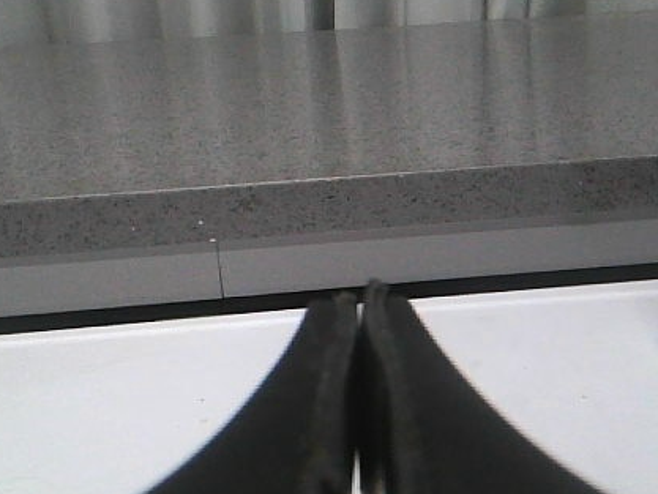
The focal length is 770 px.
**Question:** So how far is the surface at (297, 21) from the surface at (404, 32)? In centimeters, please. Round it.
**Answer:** 16

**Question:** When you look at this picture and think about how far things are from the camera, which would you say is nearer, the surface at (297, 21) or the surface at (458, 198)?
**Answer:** surface at (458, 198)

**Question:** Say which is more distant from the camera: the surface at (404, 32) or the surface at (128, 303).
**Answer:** surface at (404, 32)

